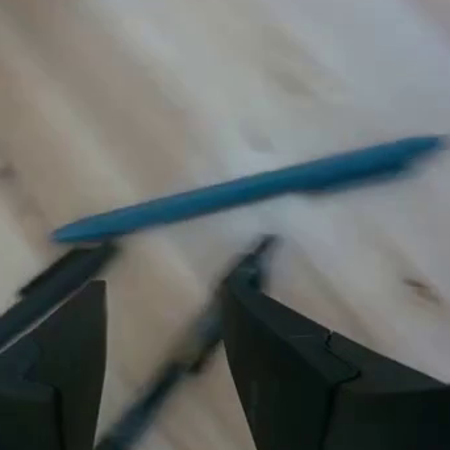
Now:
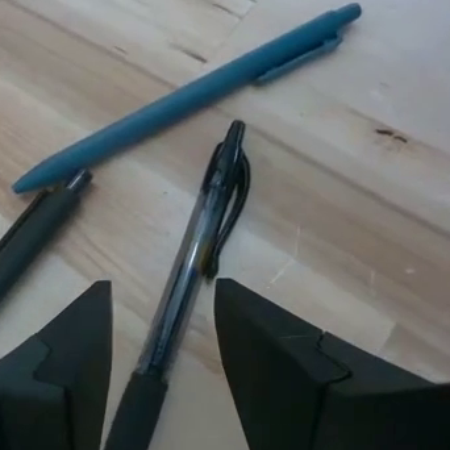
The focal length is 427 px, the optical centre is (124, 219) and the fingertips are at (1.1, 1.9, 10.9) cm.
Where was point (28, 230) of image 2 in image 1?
[55, 280]
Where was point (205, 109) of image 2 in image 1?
[245, 205]
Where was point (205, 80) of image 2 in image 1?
[253, 180]
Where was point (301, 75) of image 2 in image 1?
[352, 196]
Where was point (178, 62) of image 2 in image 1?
[237, 145]
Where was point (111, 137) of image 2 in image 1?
[147, 213]
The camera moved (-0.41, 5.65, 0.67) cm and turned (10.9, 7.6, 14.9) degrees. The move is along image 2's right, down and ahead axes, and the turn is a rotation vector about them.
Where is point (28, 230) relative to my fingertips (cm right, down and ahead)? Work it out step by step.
In image 1: (55, 280)
Lens distortion: small
With the camera's turn undone = (55, 280) rotated by (-10.9, -7.6, -14.9) degrees = (21, 394)
Parallax in y = 394 - 230 = 164 px
Pixels from centre = 394 - 219 = 175 px
Depth = (focal length · move down - pixels from centre · move ahead) / parallax = (427 · 5.65 - 175 · 0.67) / 164 = (2412.55 - 117.25) / 164 = 2295.3 / 164 = 14.0 cm
Right of the camera = (x - centre x) · depth / focal length = (28 - 124) · 14.0 / 427 = -3.1 cm
Down from the camera = (y - centre y) · depth / focal length = (230 - 219) · 14.0 / 427 = 0.4 cm
Offset = (right, down, depth) - fingertips = (-3.1, 0.4, 14.0) - (1.1, 1.9, 10.9) = (-4.2, -1.5, 3.1) cm
Would closing now pinch that exact spot? no
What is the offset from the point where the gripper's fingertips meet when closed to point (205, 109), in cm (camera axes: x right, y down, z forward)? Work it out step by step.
In image 1: (245, 205)
Lens distortion: small
With the camera's turn undone = (245, 205) rotated by (-10.9, -7.6, -14.9) degrees = (190, 262)
Parallax in y = 262 - 109 = 153 px
Pixels from centre = 262 - 219 = 43 px
Depth = (focal length · move down - pixels from centre · move ahead) / parallax = (427 · 5.65 - 43 · 0.67) / 153 = (2412.55 - 28.81) / 153 = 2383.74 / 153 = 15.6 cm
Right of the camera = (x - centre x) · depth / focal length = (205 - 124) · 15.6 / 427 = 3.0 cm
Down from the camera = (y - centre y) · depth / focal length = (109 - 219) · 15.6 / 427 = -4.0 cm
Offset = (right, down, depth) - fingertips = (3.0, -4.0, 15.6) - (1.1, 1.9, 10.9) = (1.9, -5.9, 4.7) cm
Would closing now pinch that exact spot? no
